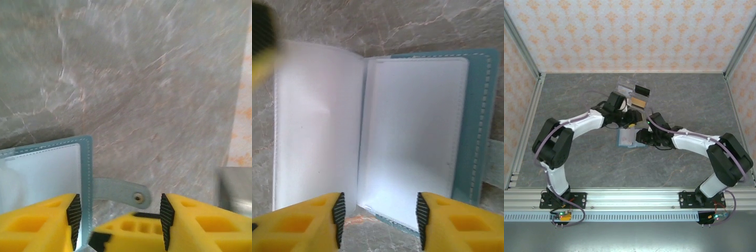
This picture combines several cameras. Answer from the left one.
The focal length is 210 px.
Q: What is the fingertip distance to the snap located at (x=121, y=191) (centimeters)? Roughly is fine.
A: Approx. 10 cm.
